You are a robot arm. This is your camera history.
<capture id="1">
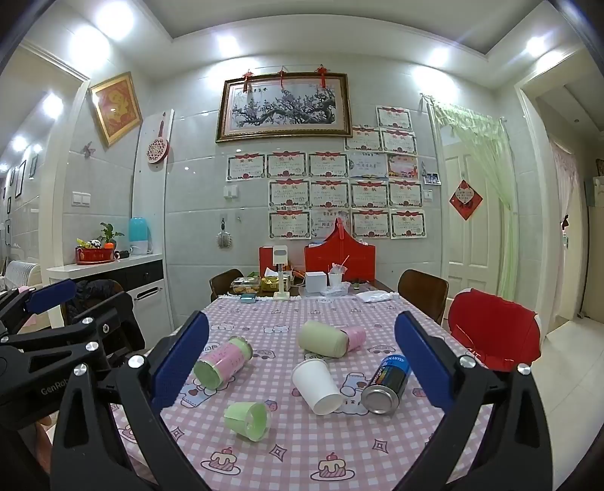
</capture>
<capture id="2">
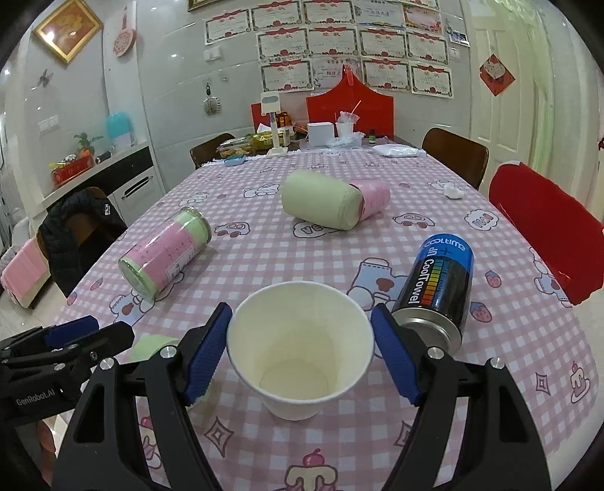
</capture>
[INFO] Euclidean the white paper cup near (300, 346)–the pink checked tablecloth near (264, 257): 0.18 m
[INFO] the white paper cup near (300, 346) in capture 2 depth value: 0.15 m
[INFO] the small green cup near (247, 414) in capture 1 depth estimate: 0.25 m
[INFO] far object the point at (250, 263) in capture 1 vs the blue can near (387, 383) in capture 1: the point at (250, 263) in capture 1
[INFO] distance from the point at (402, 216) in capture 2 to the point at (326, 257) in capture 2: 0.16 m
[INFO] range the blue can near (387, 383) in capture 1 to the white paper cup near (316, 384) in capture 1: 0.11 m
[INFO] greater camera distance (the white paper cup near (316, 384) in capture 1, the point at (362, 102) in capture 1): the point at (362, 102) in capture 1
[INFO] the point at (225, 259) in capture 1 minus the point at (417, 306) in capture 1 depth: 0.59 m
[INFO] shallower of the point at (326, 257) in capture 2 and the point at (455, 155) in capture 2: the point at (326, 257) in capture 2
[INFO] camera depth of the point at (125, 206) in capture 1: 1.46 m
